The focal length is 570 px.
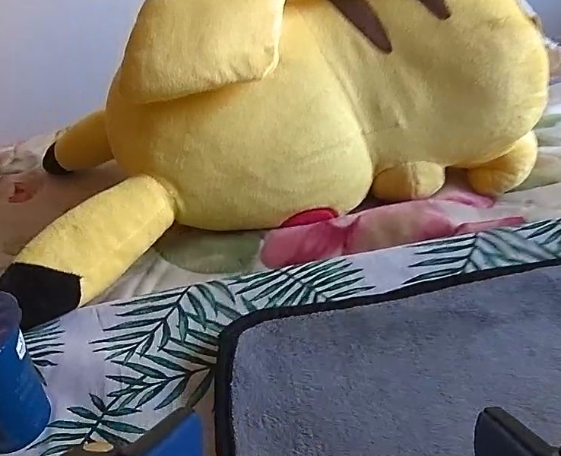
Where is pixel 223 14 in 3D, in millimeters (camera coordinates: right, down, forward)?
(-42, -151, 381)

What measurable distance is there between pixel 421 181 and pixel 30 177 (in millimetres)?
433

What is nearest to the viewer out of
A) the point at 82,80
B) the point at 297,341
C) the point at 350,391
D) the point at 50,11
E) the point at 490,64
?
the point at 350,391

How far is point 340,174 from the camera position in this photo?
43.2 cm

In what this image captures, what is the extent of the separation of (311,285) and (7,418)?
0.196 metres

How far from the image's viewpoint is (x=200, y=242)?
431 mm

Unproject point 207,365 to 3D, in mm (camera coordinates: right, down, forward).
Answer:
(-40, 74, 301)

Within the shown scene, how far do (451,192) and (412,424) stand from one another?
28.3 centimetres

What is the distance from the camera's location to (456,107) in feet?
1.419

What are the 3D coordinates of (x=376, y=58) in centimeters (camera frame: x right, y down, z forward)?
(7.3, -13.4, 42.9)

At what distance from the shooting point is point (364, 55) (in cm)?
42.9

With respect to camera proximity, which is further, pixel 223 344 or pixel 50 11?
pixel 50 11

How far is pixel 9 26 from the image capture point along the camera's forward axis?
4.257 feet

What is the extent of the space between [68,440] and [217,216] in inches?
8.07

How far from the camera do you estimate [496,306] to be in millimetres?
296

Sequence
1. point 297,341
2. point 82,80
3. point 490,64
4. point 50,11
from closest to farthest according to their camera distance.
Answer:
point 297,341 → point 490,64 → point 50,11 → point 82,80

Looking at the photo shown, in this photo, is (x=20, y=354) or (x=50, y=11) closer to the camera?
(x=20, y=354)

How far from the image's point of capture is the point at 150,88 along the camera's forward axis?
0.372 m

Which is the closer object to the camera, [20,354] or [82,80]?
[20,354]

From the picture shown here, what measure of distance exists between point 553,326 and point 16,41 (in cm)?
145.7

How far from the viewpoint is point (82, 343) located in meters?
0.329

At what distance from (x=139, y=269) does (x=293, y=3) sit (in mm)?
236

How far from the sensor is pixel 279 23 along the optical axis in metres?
0.405
